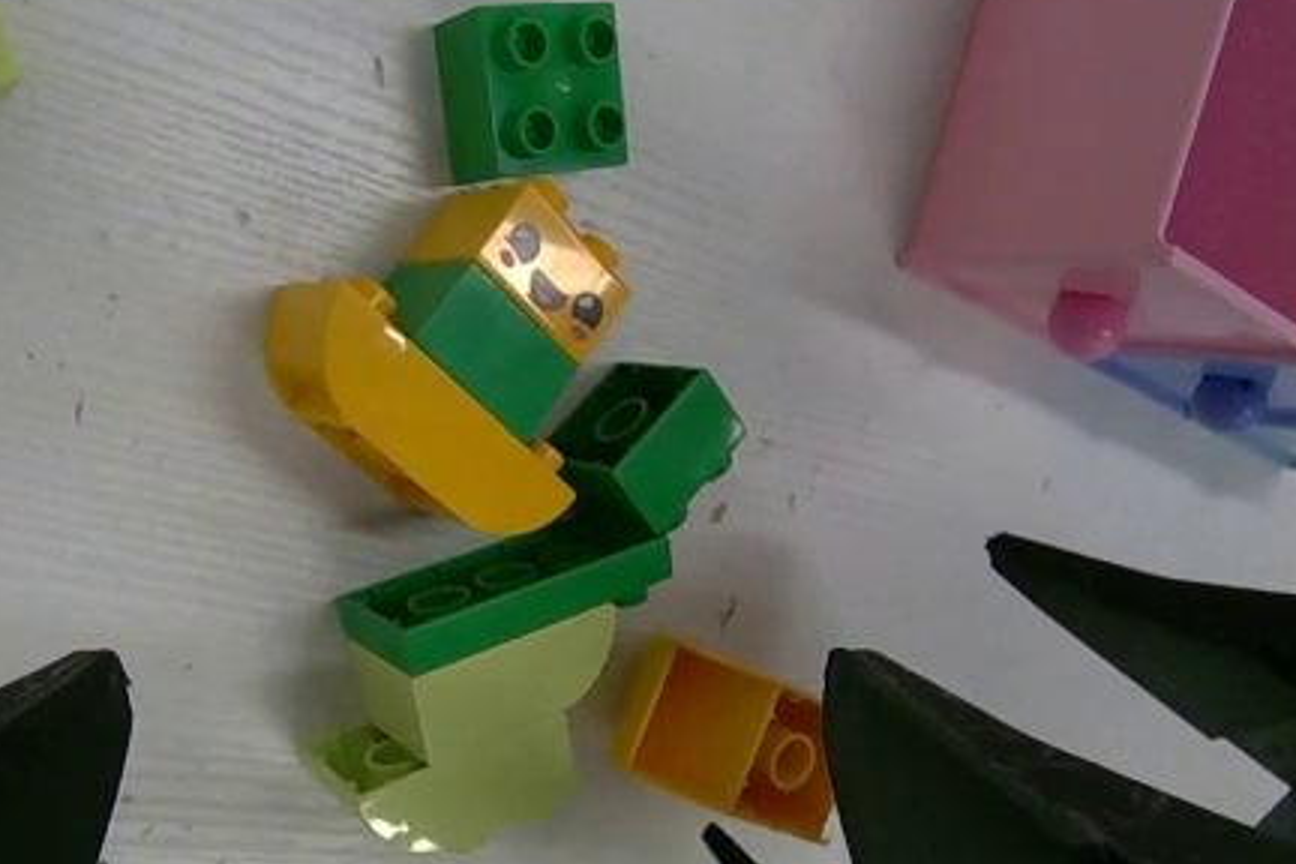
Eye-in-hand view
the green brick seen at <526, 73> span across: 4 cm.
